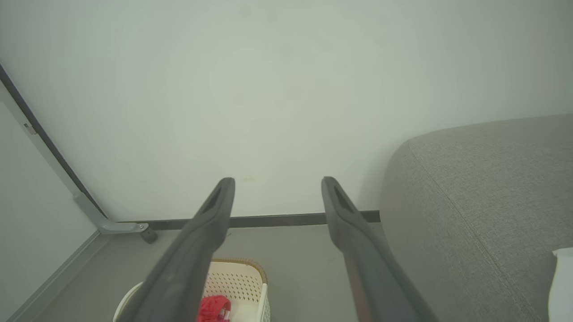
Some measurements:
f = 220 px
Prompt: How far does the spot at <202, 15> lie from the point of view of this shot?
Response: I'd estimate 44.8cm.

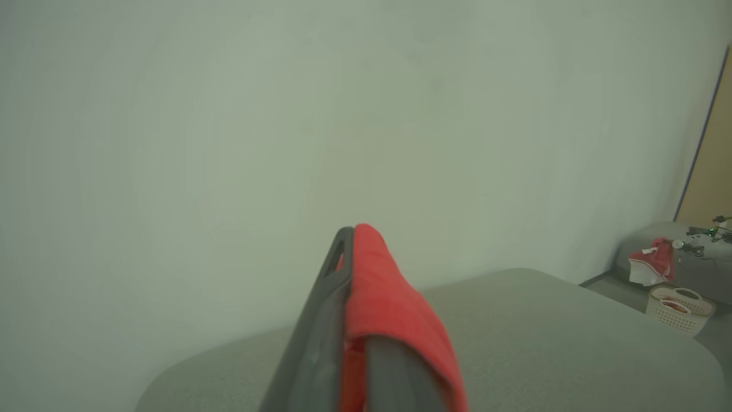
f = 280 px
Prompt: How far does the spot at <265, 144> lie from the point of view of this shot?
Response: I'd estimate 44.0cm.

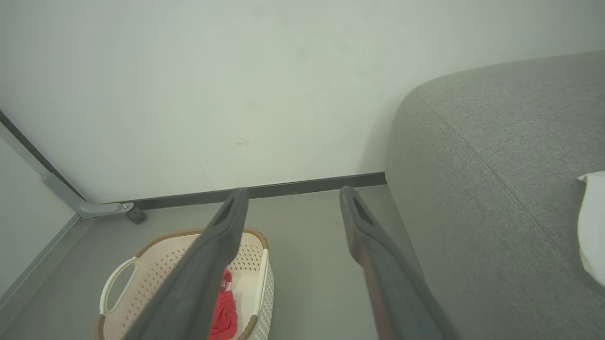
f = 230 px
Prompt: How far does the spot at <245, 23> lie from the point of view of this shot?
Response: I'd estimate 44.3cm.

